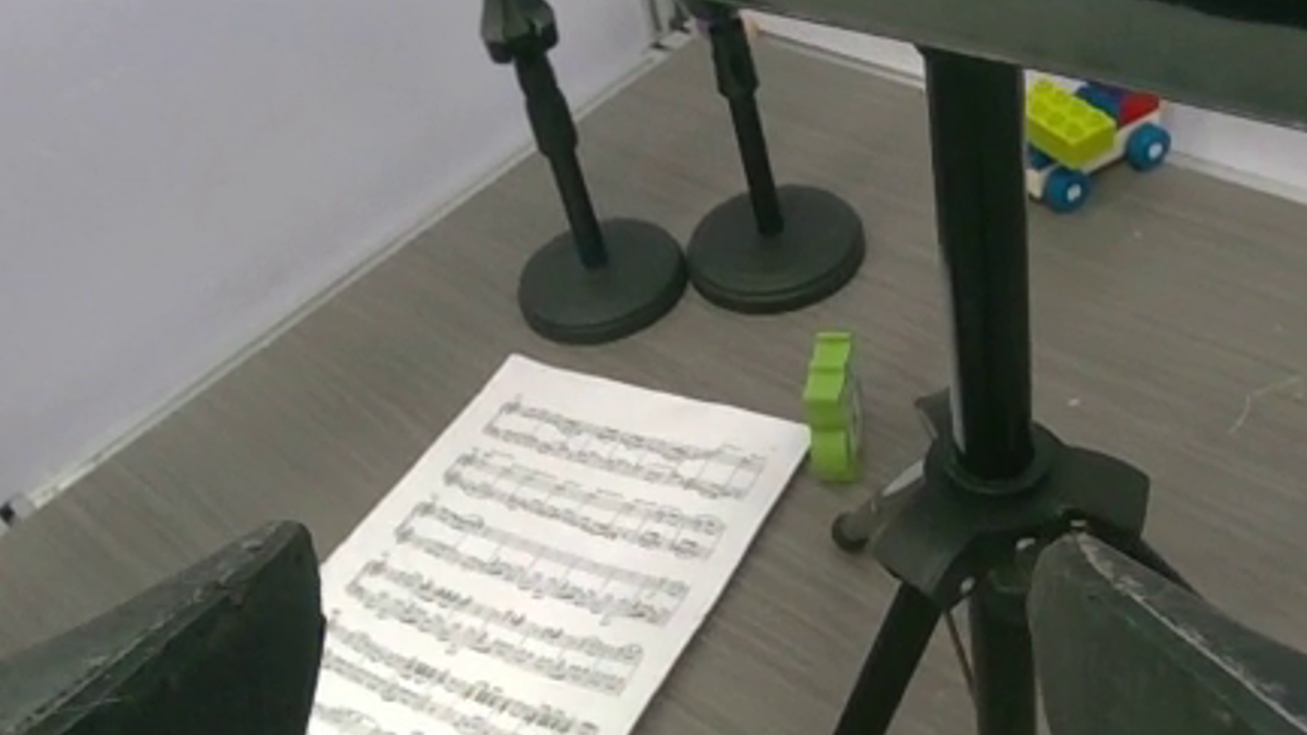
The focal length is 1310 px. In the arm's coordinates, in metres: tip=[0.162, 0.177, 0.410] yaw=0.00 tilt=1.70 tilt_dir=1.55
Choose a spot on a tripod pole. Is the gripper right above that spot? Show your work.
Tripod pole: at (981, 240)
Where the gripper would land: below the picture
Gap right in the picture ≈ 0.052 m
Gap up in the picture ≈ 0.125 m
Picture right, in the arm's axes = (cos(yaw), sin(yaw)) = (cos(0.00), sin(0.00)) = (1.000, 0.000)
Picture up, in the arm's axes = (-sin(yaw), cos(yaw)) = (0.000, 1.000)
Move = gap right × picture right + gap up × picture up = 0.052 × (1.000, 0.000) + 0.125 × (0.000, 1.000) = (0.052, 0.125) m
Goal = tip + move = (0.162, 0.177) + (0.052, 0.125) = (0.214, 0.302) m
Length of the move = √(0.052² + 0.125²) = 0.135 m
Lined up (within 0.02 m)? 0.135 ≥ 0.02, so no
